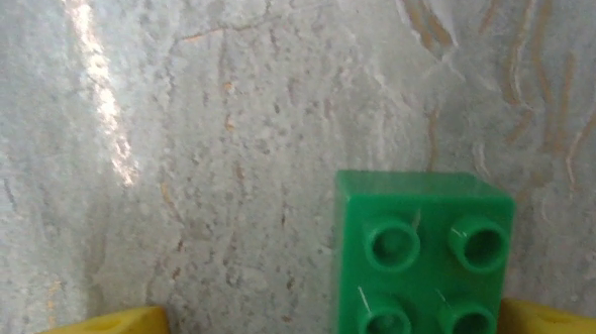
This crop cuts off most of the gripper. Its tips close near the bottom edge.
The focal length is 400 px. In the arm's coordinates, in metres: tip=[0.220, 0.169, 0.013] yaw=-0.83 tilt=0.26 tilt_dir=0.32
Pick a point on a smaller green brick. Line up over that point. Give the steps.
Smaller green brick: at (422, 238)
Going straight down, the gripper lands at: (329, 320)
Gap right in the image: about 0.015 m
Gap up in the image: about 0.027 m
Image right, in the arm's axes = (cos(yaw), sin(yaw)) = (cos(-0.83), sin(-0.83)) = (0.675, -0.738)
Image up, in the arm's axes = (-sin(yaw), cos(yaw)) = (0.738, 0.675)
Move = gap right * image right + gap up * image up = 0.015 * (0.675, -0.738) + 0.027 * (0.738, 0.675) = (0.030, 0.007) m
Goal = tip + move = (0.220, 0.169) + (0.030, 0.007) = (0.250, 0.176) m
Length of the move = sqrt(0.030^2 + 0.007^2) = 0.031 m
Lined up already (within 0.02 m)? 0.031 >= 0.02, so no
